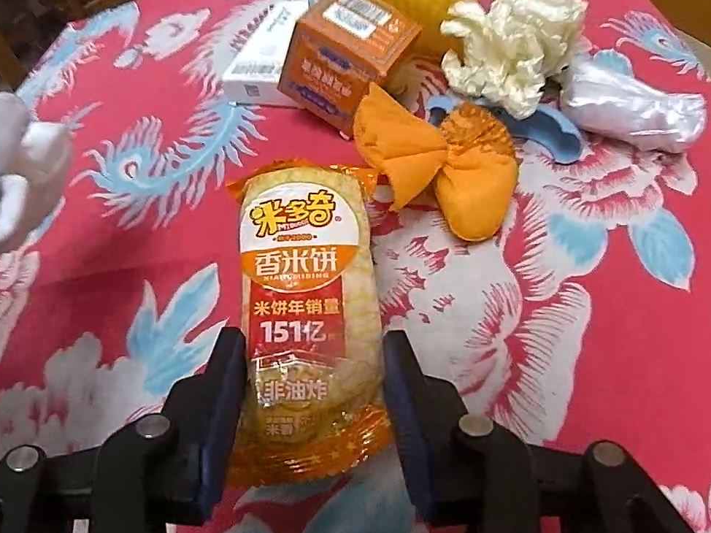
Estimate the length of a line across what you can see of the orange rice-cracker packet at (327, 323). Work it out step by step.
True span ≈ 3.7 cm
Edge pixels: (242, 323), (380, 324)
Apparent span = √((380 − 242)² + (324 − 323)²) = 138 px
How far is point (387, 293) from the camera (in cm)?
16.5
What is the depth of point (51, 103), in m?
0.319
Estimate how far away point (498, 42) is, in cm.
17.0
